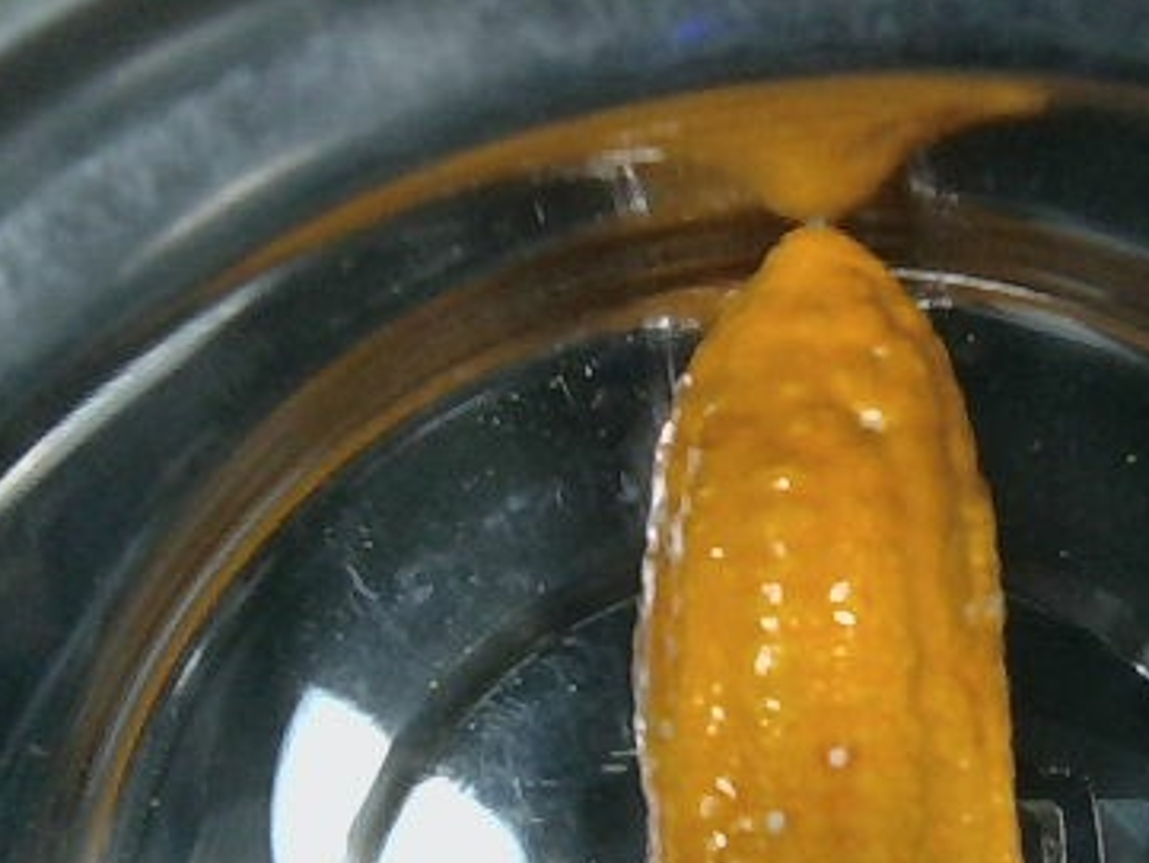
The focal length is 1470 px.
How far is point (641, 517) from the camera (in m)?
0.194
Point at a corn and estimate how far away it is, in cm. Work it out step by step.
Position in the image: (838, 765)
Opposite edges: (636, 749), (1008, 739)
Size in pixels = sqrt((1008 - 636)**2 + (749 - 739)**2) = 372 px
Real size ~ 4.1 cm
Distance from the camera = focal length * real size / size in pixels = 1470 * 4.1 / 372 = 16.2 cm
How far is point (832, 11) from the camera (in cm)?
11.9
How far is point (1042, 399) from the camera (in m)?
0.184
